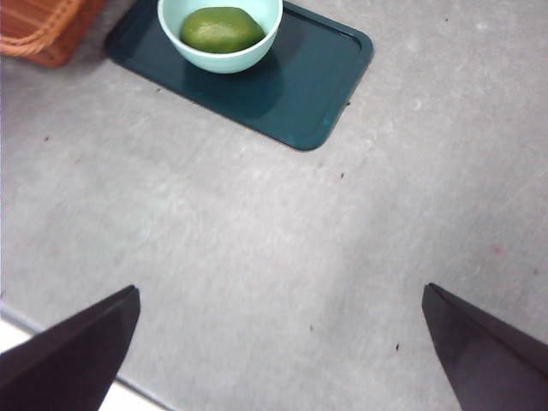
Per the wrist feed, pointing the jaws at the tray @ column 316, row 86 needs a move up.
